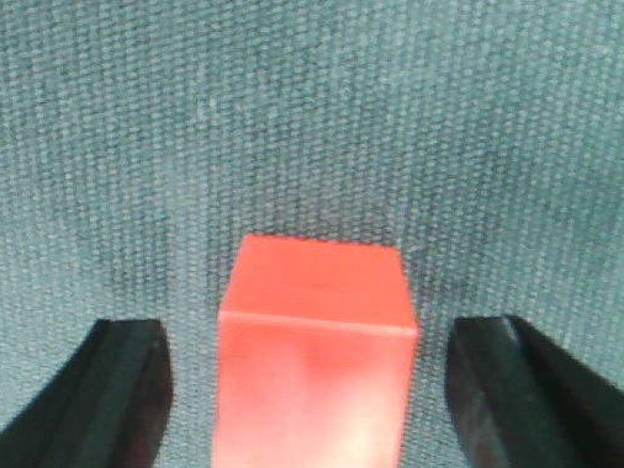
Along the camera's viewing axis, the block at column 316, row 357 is 10 cm out.
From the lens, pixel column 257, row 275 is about 11 cm away.
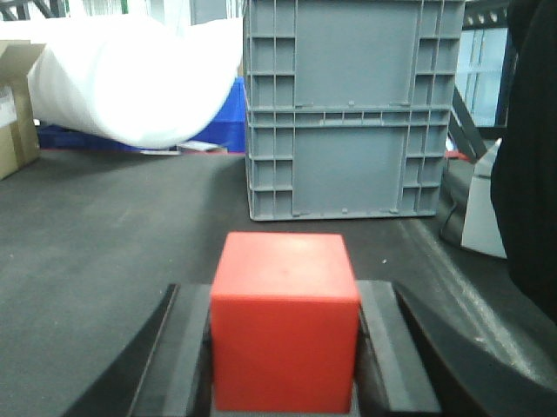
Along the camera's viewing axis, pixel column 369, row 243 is 79 cm out.
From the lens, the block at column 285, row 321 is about 9 cm away.
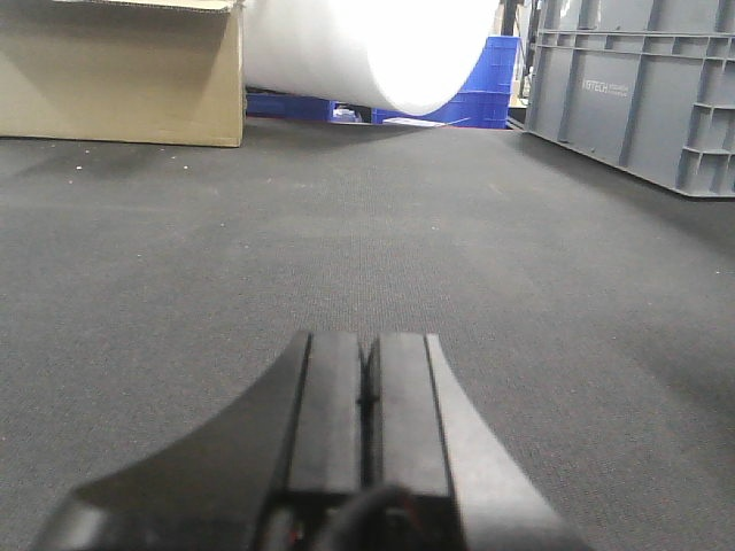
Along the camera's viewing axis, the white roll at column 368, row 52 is 103 cm out.
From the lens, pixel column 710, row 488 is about 29 cm away.
